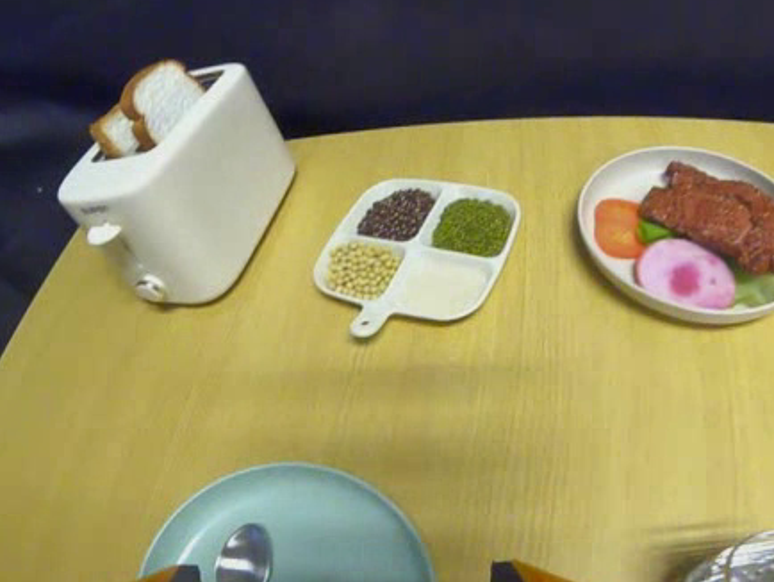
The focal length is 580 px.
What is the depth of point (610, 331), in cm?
40.1
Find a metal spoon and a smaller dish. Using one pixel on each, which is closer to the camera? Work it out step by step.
Metal spoon: pixel (243, 557), depth: about 36.6 cm
Smaller dish: pixel (443, 281), depth: about 46.9 cm
Compare the depths: 36.6 < 46.9
Closer to the camera: metal spoon
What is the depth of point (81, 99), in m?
0.695
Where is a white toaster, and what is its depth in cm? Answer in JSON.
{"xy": [172, 206], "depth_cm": 45.4}
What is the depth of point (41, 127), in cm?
75.6
